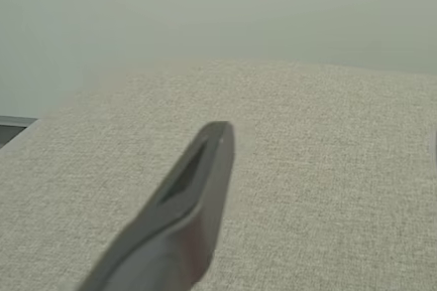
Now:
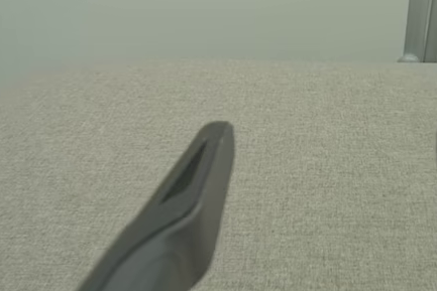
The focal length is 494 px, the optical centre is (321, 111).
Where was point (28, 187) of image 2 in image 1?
[140, 184]
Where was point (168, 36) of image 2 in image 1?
[254, 34]
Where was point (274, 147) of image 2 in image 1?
[384, 165]
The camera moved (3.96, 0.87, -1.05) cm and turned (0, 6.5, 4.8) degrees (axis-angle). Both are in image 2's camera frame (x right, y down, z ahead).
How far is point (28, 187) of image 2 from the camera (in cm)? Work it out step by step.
In image 1: (140, 184)
Lens distortion: too large to triangulate
Depth by eye ≈ 30.4 cm
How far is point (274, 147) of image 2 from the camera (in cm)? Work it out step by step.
In image 1: (384, 165)
Lens distortion: small
Without the rotation = (384, 165) rotated by (0, -6.5, -4.8) degrees = (332, 161)
Disparity in x = 332 - 274 = 58 px
Pixels from centre = 332 - 321 = 11 px
Depth = (focal length * move right - pixels from centre * move ahead) / disparity = (494 * 3.96 - 11 * (-1.05)) / 58 = (1956.24 - (-11.55)) / 58 = 1967.79 / 58 = 33.9 cm
